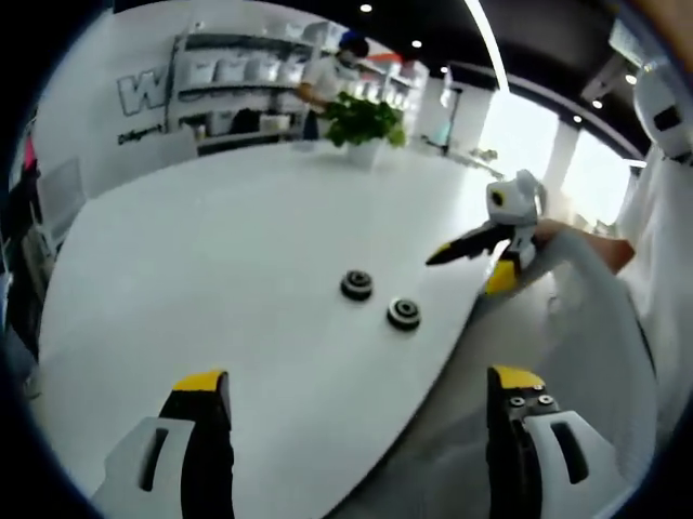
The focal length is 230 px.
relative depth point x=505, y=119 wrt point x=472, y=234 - 10.0 ft
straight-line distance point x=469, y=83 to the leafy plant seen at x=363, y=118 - 17.0 ft
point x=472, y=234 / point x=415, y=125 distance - 16.4 ft
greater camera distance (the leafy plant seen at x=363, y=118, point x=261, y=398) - The leafy plant seen at x=363, y=118
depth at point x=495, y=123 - 11.6 ft
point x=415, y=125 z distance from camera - 13.7 ft
